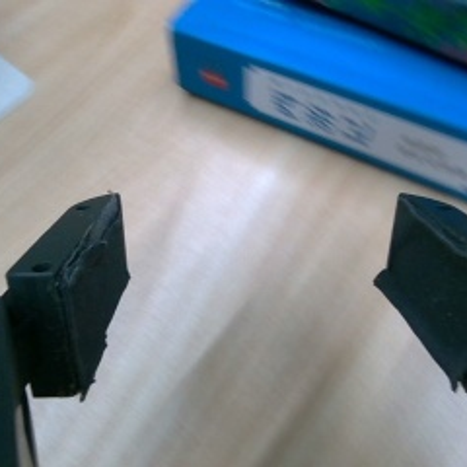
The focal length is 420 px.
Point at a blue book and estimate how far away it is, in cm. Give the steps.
Position in the image: (277, 59)
Endpoints: (395, 173), (440, 59)
Apparent span = √((440 - 395)² + (173 - 59)²) = 123 px
Physical span ≈ 3.8 cm
Distance from the camera = focal length · physical span / apparent span = 420 · 3.8 / 123 = 13.0 cm
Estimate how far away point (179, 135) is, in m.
0.171
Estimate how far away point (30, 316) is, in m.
0.070
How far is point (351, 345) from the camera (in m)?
0.124
